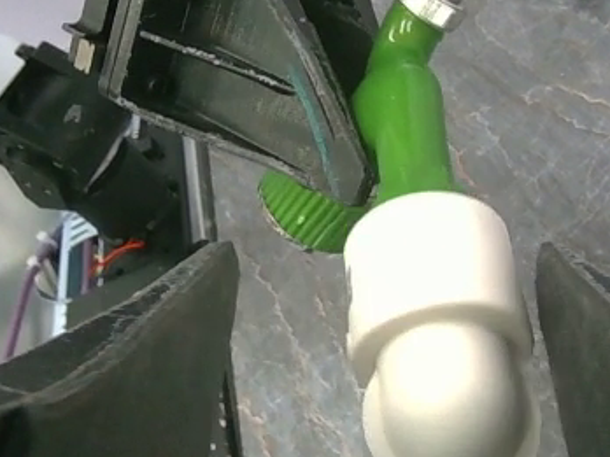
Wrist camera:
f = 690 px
From the fingertips, the nearer of the bright green faucet located at column 397, row 98 and the white elbow fitting located at column 440, row 331 is the white elbow fitting.
